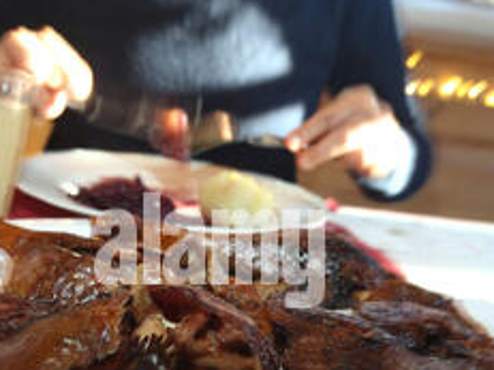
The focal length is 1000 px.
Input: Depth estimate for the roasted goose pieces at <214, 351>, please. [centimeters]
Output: 44.6 cm
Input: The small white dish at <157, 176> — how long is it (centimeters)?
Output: 27.7 cm
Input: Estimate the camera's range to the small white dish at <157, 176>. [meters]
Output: 0.919 m
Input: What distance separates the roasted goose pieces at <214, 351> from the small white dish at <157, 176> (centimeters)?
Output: 49.2 cm
